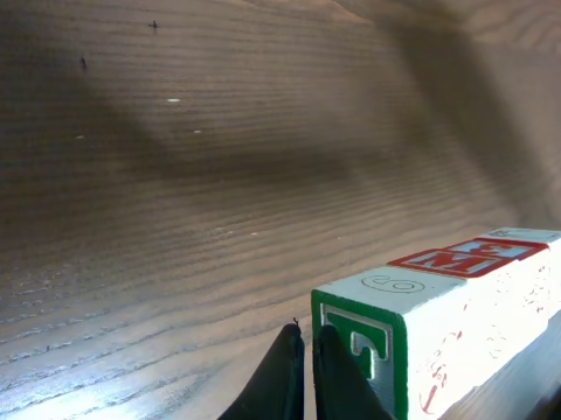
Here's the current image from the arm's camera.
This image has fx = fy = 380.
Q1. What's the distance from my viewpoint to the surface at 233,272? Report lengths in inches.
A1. 7.7

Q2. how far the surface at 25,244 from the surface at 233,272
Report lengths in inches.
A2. 3.4

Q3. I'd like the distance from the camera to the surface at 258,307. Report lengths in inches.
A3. 7.9

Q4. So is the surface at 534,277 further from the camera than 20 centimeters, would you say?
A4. no

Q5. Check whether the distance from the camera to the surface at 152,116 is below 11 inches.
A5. yes

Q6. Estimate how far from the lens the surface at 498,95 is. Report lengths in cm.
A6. 37.1

